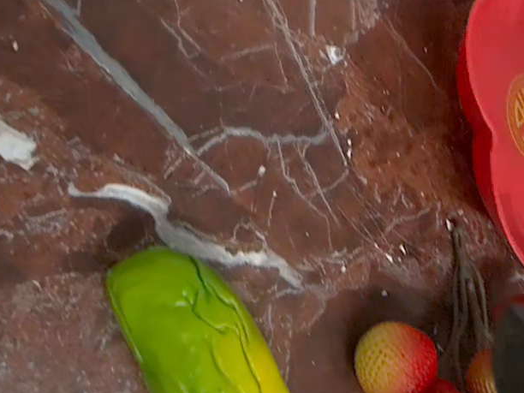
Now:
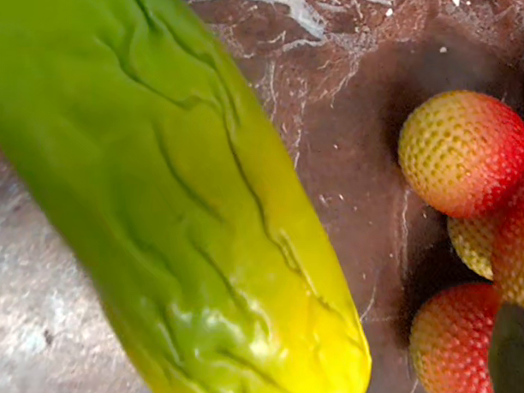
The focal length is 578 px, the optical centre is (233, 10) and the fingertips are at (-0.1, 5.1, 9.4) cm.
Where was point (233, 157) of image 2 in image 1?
[245, 359]
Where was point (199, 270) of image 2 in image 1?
out of view
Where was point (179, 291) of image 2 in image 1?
out of view
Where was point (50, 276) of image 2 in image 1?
out of view
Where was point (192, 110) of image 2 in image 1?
[225, 334]
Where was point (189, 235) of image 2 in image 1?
out of view
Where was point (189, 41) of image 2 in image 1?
[223, 297]
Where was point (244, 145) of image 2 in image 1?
[251, 353]
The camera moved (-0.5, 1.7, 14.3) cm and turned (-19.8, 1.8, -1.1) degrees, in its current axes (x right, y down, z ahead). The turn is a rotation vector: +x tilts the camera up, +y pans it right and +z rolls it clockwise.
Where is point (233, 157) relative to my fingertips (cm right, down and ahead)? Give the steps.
Same point in image 1: (245, 359)
Lens distortion: small, but non-square pixels can throw off triangulation
Depth by eye: about 11.0 cm
Right of the camera: about 0.0 cm
Down from the camera: about 2.6 cm
Offset = (right, down, depth) - fingertips = (0.0, 2.6, 11.0) - (-0.1, 5.1, 9.4) = (0.1, -2.5, 1.6) cm
Between the fingers? no
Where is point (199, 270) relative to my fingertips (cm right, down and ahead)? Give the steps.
Same point in image 1: out of view, so can't triangulate
Depth by eye: about 10.5 cm
Right of the camera: about -0.6 cm
Down from the camera: about 4.4 cm
Offset = (right, down, depth) - fingertips = (-0.6, 4.4, 10.5) - (-0.1, 5.1, 9.4) = (-0.5, -0.7, 1.1) cm
Between the fingers? maybe
